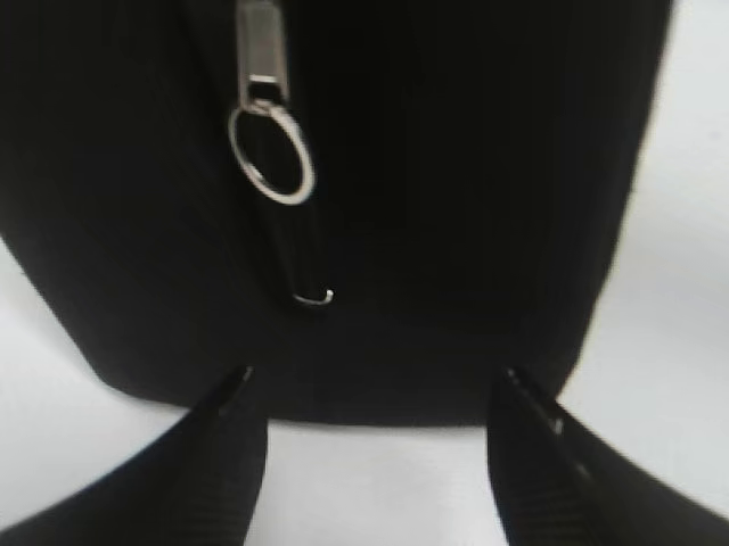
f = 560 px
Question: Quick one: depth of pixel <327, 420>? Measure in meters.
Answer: about 0.184 m

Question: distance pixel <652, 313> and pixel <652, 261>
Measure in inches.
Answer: about 0.9 in

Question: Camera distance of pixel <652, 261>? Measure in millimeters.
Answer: about 205 mm

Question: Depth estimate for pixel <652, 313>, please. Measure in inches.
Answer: about 7.7 in

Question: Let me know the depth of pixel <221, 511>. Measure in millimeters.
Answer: about 91 mm

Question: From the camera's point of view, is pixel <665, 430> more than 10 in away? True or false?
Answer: false

